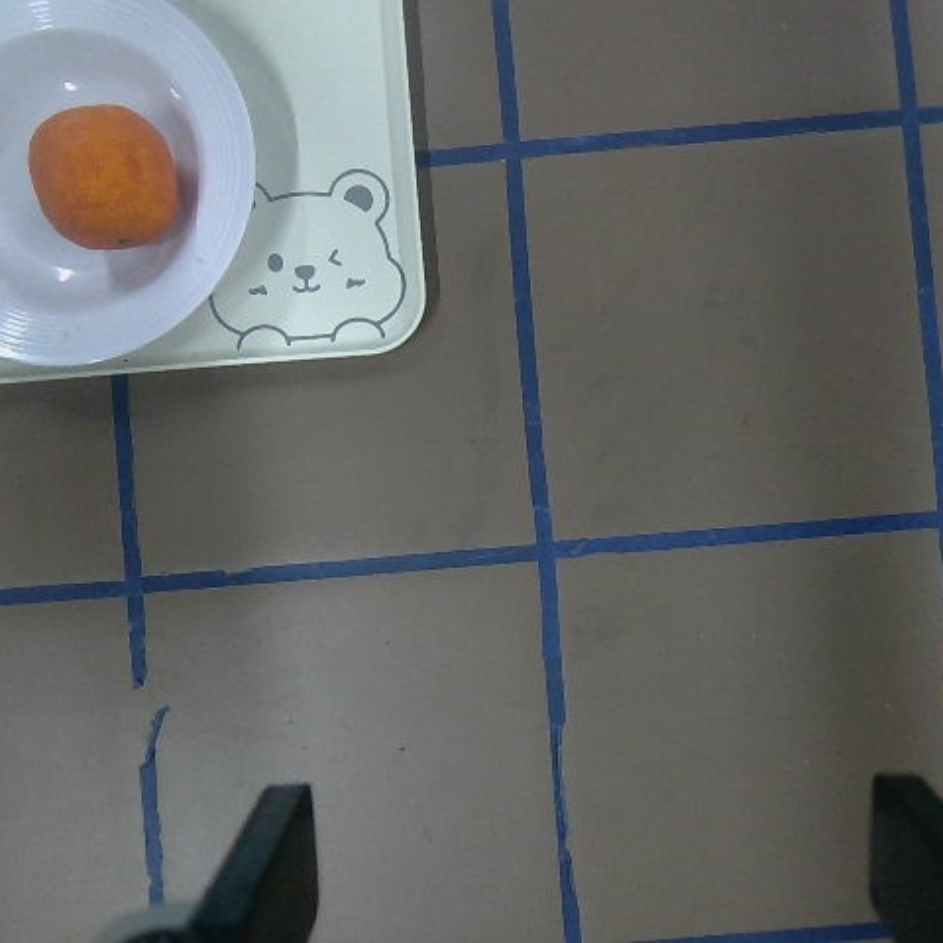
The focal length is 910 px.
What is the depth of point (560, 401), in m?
0.540
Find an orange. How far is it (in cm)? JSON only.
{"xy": [103, 166], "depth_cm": 46.9}
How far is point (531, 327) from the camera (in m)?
0.540
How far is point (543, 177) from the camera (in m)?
0.540
